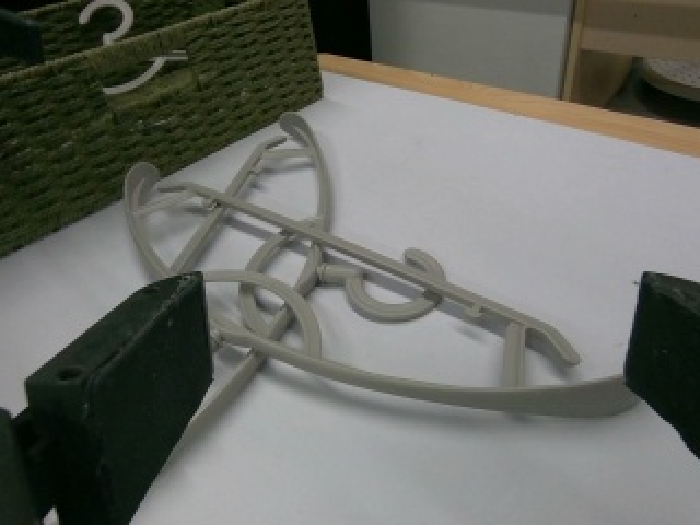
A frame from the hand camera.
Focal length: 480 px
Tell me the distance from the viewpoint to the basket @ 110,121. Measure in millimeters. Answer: 411 millimeters
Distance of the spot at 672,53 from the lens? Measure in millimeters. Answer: 1175 millimeters
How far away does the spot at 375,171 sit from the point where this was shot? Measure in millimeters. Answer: 419 millimeters
